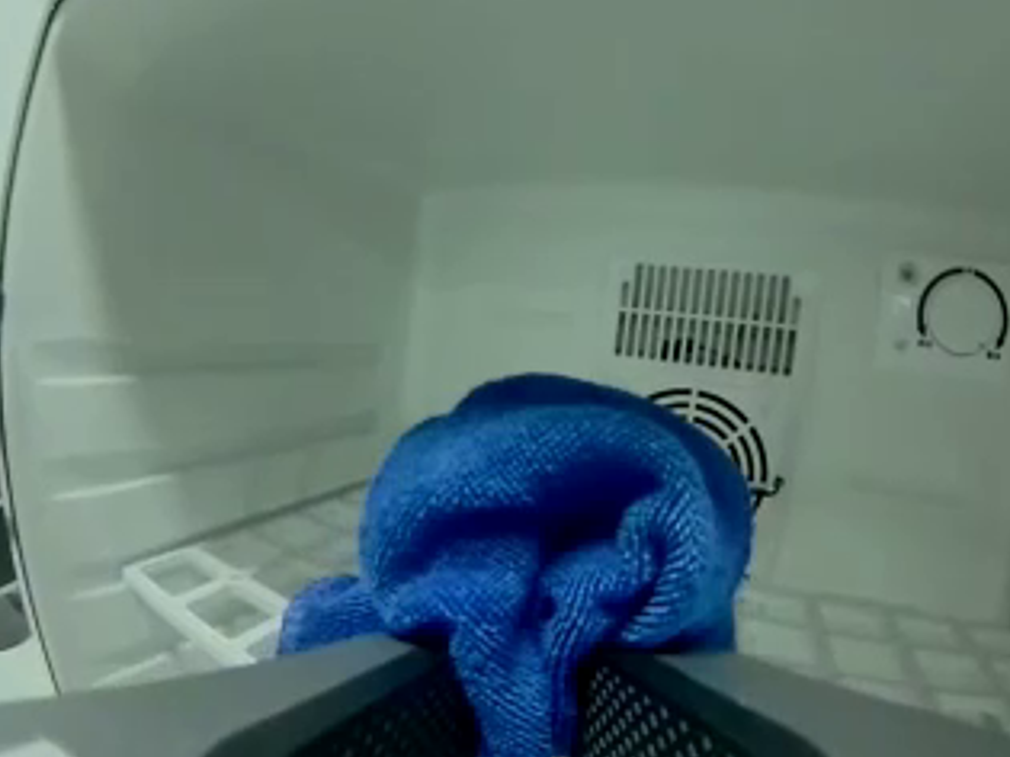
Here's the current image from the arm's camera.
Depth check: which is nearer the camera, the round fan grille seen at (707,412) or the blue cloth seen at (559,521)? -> the blue cloth
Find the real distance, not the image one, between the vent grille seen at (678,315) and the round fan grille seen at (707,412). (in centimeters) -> 4.9 centimeters
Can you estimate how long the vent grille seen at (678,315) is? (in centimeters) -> 8.8 centimeters
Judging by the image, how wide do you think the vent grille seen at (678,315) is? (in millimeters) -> 48 millimeters
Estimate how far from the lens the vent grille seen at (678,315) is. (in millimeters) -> 230 millimeters
